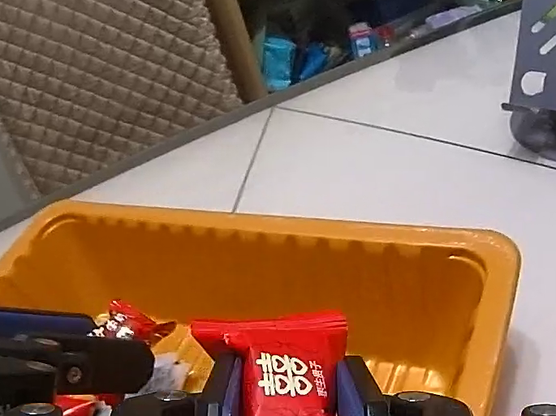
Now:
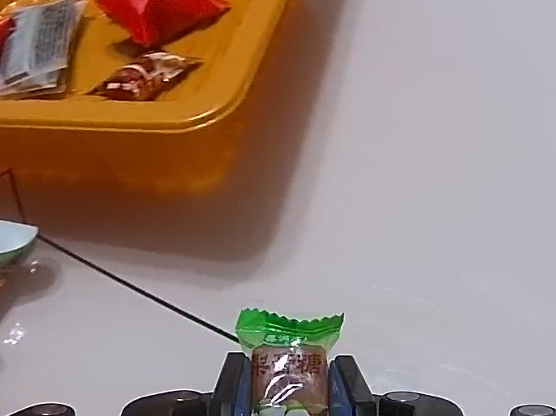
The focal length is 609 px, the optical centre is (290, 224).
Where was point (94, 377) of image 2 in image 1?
out of view
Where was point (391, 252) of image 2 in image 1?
out of view
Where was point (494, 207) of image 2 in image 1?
out of view
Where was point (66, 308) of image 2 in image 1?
out of view
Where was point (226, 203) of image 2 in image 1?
out of view
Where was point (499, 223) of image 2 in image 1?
out of view
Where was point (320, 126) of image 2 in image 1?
out of view
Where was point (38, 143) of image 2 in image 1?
out of view
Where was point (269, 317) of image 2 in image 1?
out of view
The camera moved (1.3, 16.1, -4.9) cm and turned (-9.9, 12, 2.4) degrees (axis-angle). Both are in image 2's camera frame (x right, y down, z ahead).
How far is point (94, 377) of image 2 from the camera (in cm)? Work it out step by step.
In image 1: out of view, so can't triangulate
Estimated depth ≈ 20.5 cm
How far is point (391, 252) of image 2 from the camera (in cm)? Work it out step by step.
In image 1: out of view, so can't triangulate
Estimated depth ≈ 21.8 cm
